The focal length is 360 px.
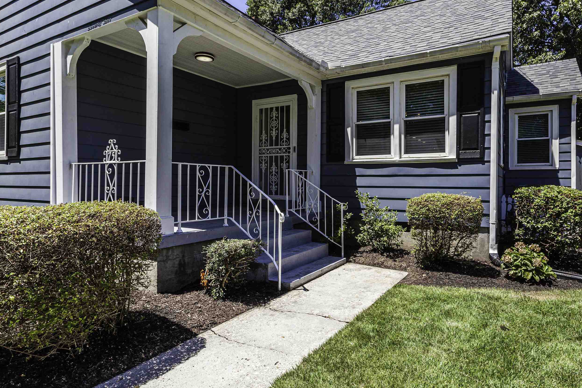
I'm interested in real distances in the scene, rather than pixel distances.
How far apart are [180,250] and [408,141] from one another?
411 centimetres

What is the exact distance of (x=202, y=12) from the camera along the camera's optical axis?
4.27 m

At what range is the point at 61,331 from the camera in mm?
2455

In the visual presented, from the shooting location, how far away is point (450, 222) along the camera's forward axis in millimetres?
4722

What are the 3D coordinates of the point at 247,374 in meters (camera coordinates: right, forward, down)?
(-0.30, 2.48, 1.24)

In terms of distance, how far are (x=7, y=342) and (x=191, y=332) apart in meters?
1.26

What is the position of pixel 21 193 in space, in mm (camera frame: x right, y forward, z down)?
(-4155, 5720, -14)

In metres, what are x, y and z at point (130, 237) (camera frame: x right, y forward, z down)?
(-1.23, 2.81, 0.34)

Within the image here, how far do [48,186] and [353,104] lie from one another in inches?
197

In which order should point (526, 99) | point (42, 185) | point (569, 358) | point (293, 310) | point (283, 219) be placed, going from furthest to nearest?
1. point (526, 99)
2. point (42, 185)
3. point (283, 219)
4. point (293, 310)
5. point (569, 358)

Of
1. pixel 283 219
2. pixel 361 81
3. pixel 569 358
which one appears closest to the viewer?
pixel 569 358

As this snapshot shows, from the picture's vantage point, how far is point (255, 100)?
7699 mm

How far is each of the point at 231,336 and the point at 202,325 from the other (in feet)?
1.23

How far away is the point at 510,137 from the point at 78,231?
29.0 feet

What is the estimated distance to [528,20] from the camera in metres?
14.5

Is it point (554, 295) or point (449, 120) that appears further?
point (449, 120)

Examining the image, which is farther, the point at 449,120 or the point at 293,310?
the point at 449,120

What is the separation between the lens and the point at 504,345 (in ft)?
8.99

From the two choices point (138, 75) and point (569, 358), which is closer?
point (569, 358)

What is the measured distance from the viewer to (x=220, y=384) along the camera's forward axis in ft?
7.74

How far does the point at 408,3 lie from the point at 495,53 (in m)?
3.63

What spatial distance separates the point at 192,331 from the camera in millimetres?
3185

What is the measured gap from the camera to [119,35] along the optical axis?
526cm
